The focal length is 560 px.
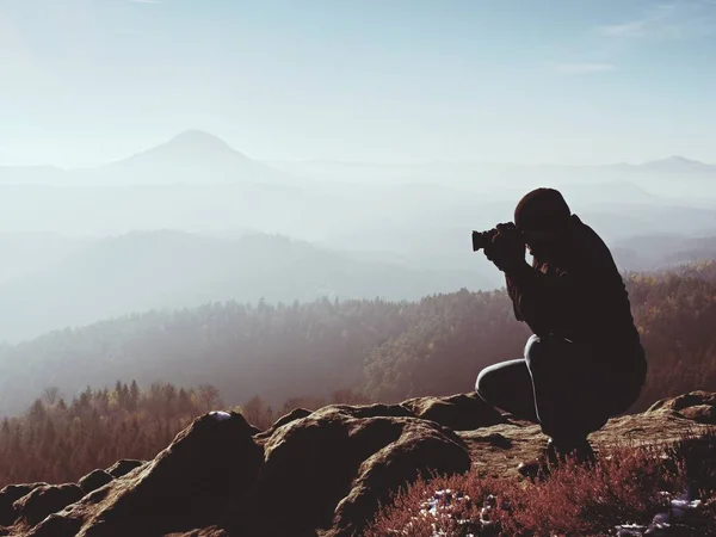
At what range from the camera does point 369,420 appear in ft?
27.2

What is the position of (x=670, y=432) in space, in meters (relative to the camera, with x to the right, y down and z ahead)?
(4.97, 2.61, 8.85)

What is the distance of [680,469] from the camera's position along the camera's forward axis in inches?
206

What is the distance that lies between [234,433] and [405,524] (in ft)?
13.3

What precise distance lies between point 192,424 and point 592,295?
6304 mm

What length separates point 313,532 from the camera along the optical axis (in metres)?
6.54

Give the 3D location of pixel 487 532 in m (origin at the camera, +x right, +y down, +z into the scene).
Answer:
(1.19, 2.43, 5.10)

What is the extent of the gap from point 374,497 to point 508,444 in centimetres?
324

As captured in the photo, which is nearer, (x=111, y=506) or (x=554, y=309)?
(x=554, y=309)

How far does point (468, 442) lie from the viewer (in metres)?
9.09

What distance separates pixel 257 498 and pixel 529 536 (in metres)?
4.00

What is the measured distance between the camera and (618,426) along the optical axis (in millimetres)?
9703

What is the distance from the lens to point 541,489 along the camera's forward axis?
17.6 feet

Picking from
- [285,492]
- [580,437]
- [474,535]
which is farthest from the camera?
[285,492]

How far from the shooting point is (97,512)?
826 centimetres

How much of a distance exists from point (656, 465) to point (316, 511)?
157 inches

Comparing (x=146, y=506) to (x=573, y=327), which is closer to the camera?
(x=573, y=327)

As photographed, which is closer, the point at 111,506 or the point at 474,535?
the point at 474,535

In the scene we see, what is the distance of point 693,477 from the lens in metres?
5.22

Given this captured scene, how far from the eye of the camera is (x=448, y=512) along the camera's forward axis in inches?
212

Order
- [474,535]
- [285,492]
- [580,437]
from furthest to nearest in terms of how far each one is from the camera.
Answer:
[285,492] > [580,437] > [474,535]

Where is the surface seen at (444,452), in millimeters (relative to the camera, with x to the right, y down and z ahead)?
(1122, 2391, 7207)

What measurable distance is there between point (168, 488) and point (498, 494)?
16.5 feet
